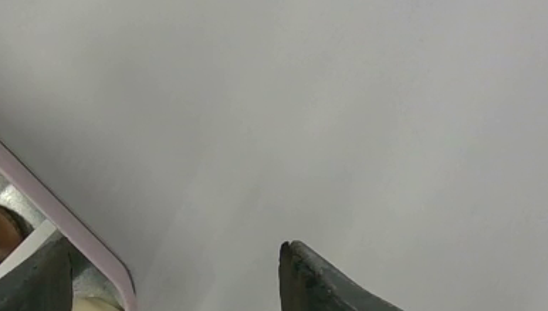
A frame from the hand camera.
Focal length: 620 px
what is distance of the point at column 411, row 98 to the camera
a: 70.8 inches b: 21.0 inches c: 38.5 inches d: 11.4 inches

d

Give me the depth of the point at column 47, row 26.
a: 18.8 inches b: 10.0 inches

b

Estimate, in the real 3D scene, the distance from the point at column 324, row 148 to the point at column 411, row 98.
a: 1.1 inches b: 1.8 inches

b

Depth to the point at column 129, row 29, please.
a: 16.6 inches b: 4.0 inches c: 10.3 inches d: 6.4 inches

c

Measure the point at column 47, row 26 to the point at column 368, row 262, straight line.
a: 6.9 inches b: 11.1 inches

a

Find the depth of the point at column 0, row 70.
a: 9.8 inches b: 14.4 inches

a

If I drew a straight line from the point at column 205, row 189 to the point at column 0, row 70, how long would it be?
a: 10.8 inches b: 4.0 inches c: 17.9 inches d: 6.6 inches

b

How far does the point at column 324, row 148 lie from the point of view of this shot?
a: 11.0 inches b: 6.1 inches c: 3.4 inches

a

